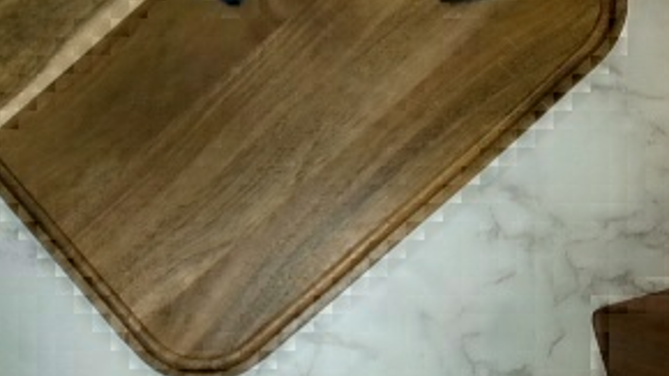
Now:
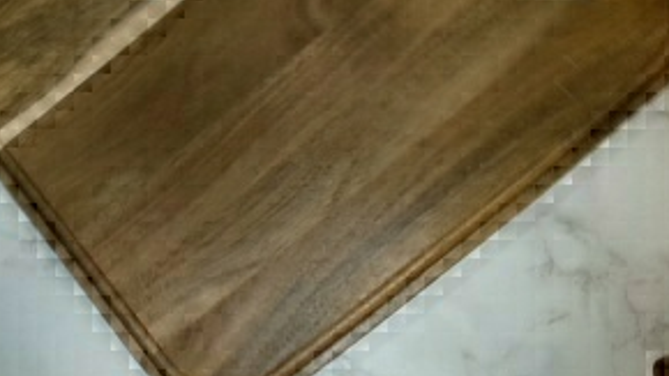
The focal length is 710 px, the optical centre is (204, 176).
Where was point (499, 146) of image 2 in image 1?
[448, 123]
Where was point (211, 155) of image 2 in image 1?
[182, 142]
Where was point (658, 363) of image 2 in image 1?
[601, 310]
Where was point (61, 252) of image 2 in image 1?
[44, 240]
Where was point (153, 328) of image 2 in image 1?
[135, 307]
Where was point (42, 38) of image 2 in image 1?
[16, 36]
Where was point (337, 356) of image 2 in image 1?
[308, 321]
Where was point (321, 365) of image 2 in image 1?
[294, 331]
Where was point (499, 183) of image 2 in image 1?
[449, 157]
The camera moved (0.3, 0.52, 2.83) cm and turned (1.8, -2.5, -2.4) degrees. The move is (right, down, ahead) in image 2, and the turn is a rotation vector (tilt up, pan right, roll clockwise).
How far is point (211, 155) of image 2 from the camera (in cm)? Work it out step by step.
In image 1: (182, 142)
Lens distortion: small
Corrected for the turn = (182, 142) rotated by (-1.8, 2.5, 2.4) degrees = (214, 164)
Shift in y = 164 − 155 = 9 px, too small to triangulate
Depth by eye ≈ 43.1 cm
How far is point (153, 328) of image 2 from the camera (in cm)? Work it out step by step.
In image 1: (135, 307)
Lens distortion: small
Corrected for the turn = (135, 307) rotated by (-1.8, 2.5, 2.4) degrees = (160, 327)
Shift in x = 160 − 153 = 7 px, too small to triangulate
Depth by eye ≈ 42.1 cm
